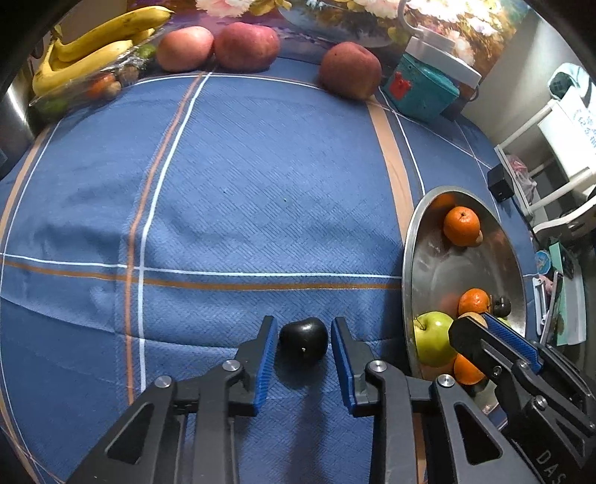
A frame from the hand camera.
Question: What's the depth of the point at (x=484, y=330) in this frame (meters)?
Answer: I'd estimate 0.083 meters.

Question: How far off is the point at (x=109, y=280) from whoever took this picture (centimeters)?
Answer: About 10.9 centimeters from the camera.

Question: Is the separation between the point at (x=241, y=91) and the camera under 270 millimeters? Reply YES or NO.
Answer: YES

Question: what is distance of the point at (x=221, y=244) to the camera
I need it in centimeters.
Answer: About 13.9 centimeters.

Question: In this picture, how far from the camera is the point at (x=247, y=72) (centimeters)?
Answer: Roughly 19.4 centimeters.

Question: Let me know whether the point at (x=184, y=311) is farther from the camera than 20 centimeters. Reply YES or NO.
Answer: NO

